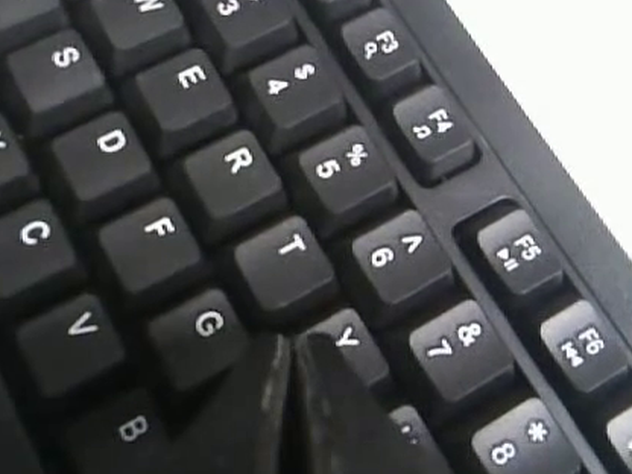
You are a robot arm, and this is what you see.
### dist the surface at 81,222 to the surface at 418,119? Use a full sentence.
distance from the surface at 81,222 to the surface at 418,119 is roughly 6.5 cm

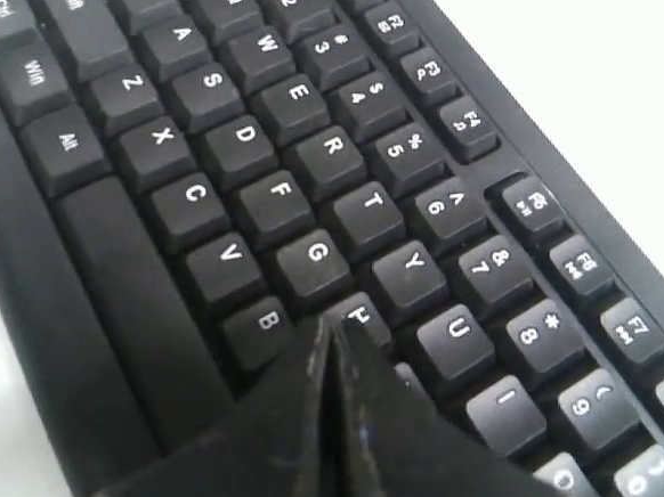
### dist the surface at 520,312 to the surface at 225,347? Use a full sentence.
distance from the surface at 520,312 to the surface at 225,347 is roughly 7.0 cm

